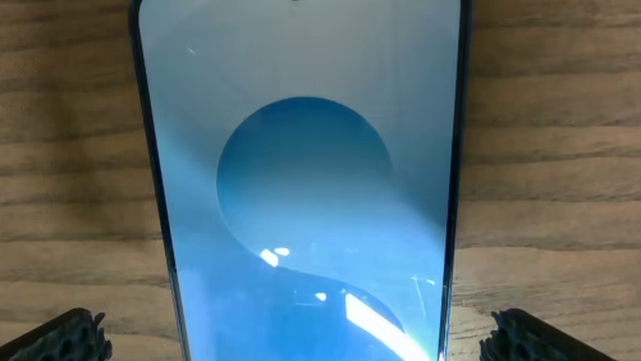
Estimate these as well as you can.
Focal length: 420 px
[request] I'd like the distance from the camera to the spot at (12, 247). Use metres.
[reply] 0.111 metres.
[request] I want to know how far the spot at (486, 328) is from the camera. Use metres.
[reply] 0.127 metres.
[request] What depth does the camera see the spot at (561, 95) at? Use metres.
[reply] 0.108 metres.
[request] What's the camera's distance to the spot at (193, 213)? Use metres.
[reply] 0.102 metres.
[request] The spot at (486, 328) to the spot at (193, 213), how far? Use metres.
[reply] 0.092 metres.
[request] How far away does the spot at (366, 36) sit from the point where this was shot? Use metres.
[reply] 0.092 metres.
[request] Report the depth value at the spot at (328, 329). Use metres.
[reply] 0.114 metres.
